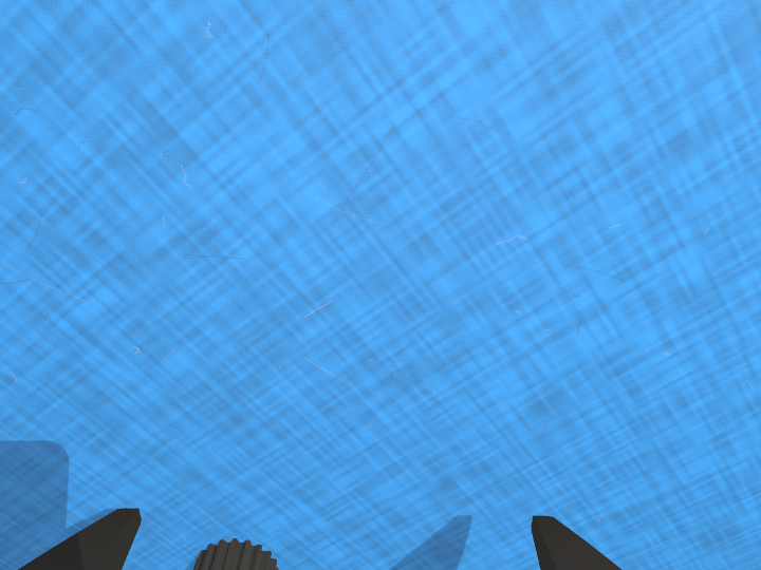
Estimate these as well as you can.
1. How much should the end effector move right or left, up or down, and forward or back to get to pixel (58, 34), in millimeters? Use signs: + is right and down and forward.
[-45, -101, 12]
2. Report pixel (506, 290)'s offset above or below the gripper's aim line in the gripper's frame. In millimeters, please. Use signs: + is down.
-51
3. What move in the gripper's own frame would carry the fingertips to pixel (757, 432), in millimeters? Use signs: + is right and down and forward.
[106, -10, 19]
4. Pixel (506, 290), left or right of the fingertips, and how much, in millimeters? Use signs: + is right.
38
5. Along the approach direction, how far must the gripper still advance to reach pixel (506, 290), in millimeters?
16
